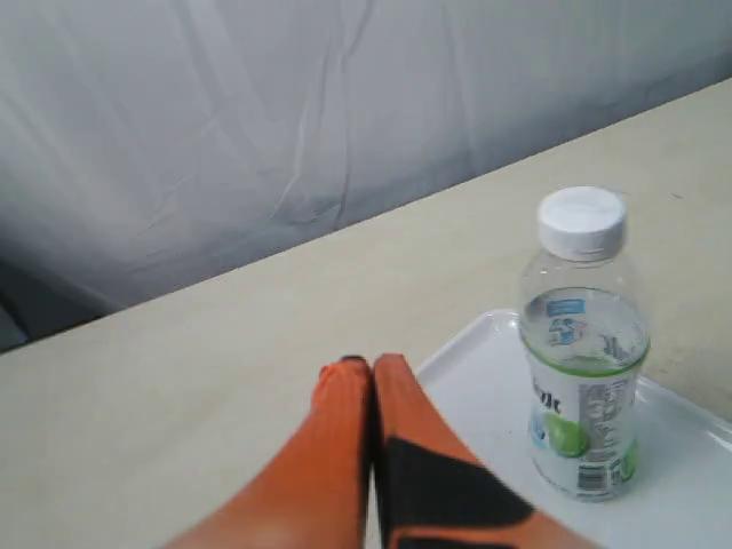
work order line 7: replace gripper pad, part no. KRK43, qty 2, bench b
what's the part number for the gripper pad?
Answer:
KRK43
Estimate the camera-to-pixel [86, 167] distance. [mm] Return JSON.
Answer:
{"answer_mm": 651}
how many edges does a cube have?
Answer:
12
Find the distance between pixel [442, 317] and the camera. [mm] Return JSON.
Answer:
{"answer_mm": 567}
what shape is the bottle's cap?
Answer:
it's a short, round cylinder.
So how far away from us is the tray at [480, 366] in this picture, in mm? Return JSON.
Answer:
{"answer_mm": 510}
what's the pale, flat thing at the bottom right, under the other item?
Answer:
a white tray
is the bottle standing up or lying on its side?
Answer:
standing upright
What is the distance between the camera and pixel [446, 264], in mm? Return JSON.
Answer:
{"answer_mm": 632}
